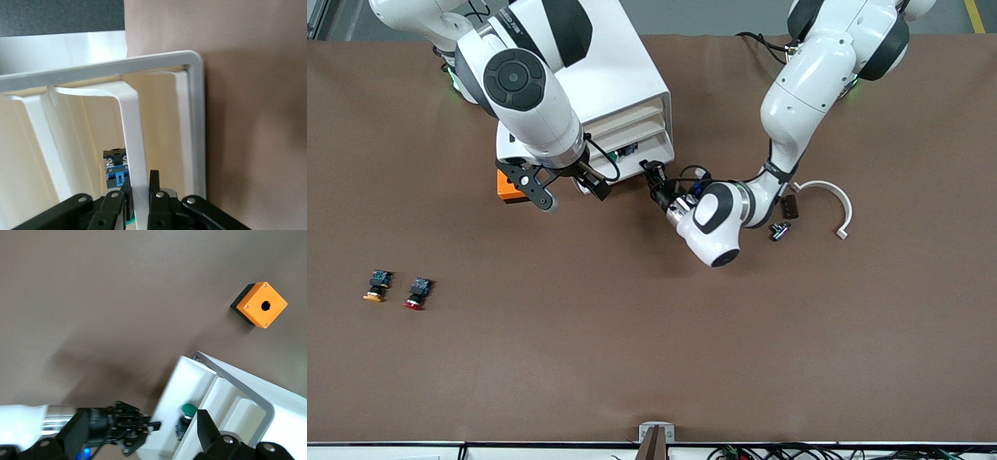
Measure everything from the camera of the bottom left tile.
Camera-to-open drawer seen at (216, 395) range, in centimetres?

33.0 cm

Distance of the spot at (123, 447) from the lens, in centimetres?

33.5 cm

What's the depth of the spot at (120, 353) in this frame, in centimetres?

46.5 cm

